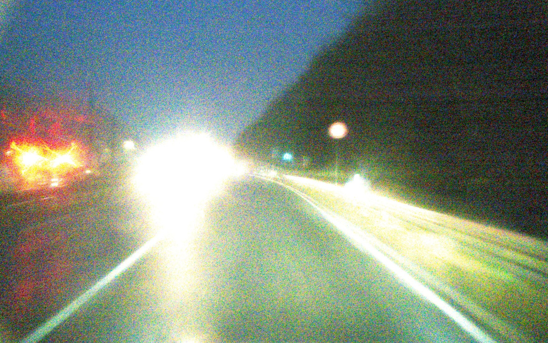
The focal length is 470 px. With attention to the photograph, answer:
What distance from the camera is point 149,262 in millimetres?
7539

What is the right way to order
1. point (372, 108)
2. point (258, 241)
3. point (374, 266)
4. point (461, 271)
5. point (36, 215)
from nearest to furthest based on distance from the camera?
point (461, 271) → point (374, 266) → point (258, 241) → point (36, 215) → point (372, 108)

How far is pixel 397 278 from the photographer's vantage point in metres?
6.67

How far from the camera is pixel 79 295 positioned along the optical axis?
18.9 feet

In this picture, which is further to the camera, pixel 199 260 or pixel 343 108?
pixel 343 108

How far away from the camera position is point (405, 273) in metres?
6.90

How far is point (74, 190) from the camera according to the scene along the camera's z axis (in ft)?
57.7

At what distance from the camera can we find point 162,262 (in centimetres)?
764

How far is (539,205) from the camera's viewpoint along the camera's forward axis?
8657mm

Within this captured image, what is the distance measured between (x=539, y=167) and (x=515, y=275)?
198 inches

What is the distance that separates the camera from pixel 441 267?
663 centimetres

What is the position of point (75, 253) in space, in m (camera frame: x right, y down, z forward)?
(-3.55, 1.39, 8.42)

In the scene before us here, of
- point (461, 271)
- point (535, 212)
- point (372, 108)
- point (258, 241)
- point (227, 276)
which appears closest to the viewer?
point (461, 271)

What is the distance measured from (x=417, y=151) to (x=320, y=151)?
6.35 m

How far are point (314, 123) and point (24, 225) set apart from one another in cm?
1097

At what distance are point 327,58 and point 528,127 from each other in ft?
25.6

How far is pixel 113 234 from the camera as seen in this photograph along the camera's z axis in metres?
10.6

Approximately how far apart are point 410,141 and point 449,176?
406cm

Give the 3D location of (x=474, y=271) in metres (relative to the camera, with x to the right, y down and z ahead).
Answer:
(2.56, 1.22, 5.95)

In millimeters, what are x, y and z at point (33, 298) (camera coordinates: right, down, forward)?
(-2864, 1442, 5624)

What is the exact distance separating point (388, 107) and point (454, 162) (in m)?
3.82

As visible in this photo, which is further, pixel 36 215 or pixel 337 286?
pixel 36 215
